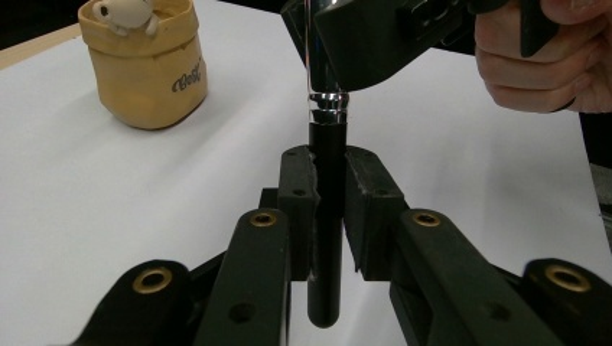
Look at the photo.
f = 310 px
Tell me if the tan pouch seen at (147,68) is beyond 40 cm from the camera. nope
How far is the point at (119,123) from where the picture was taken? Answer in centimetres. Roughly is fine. Roughly 25 cm.
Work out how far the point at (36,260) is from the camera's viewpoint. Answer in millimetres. 167 mm, roughly.
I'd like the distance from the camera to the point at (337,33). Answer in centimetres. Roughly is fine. The depth is 8 cm.
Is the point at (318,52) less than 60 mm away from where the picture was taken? nope
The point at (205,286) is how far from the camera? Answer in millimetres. 69 mm, roughly.
